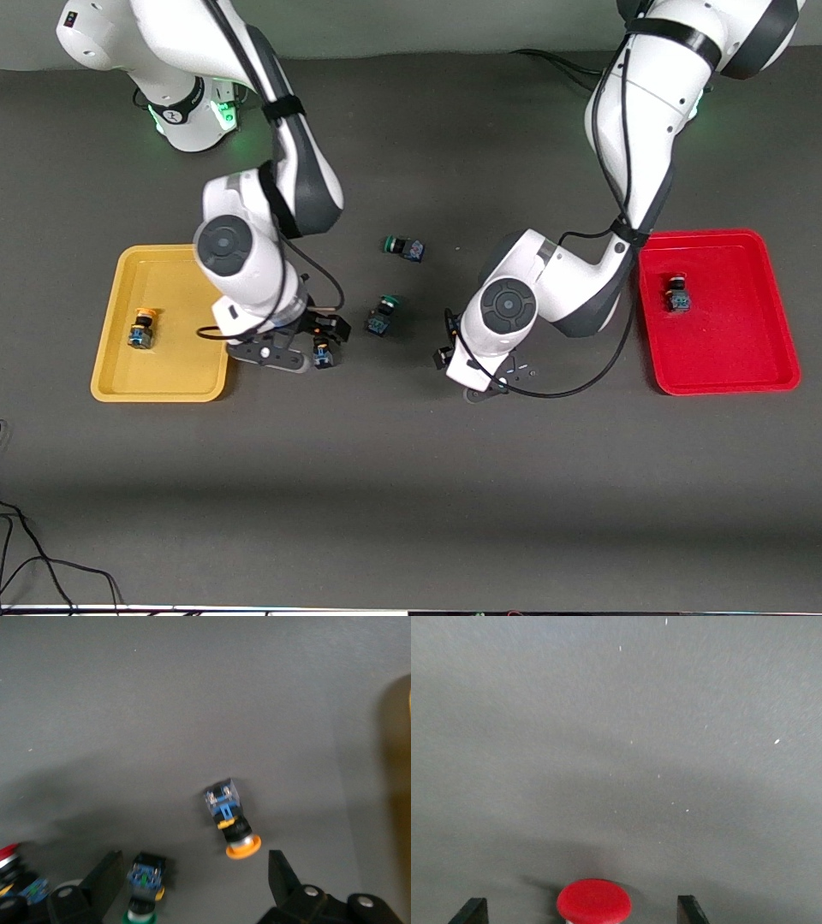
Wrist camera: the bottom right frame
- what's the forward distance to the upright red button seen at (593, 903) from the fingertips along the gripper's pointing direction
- approx. 0.5 in
